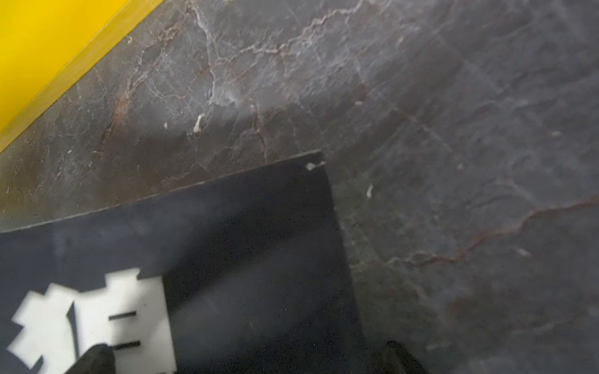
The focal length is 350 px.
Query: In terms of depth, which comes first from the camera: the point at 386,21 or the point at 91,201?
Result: point at 386,21
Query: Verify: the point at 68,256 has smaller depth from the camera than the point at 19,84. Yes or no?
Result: yes
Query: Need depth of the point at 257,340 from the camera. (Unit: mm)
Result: 89
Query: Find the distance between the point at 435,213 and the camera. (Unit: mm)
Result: 97
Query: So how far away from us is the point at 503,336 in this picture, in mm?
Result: 92
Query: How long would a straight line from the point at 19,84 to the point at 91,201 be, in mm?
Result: 95
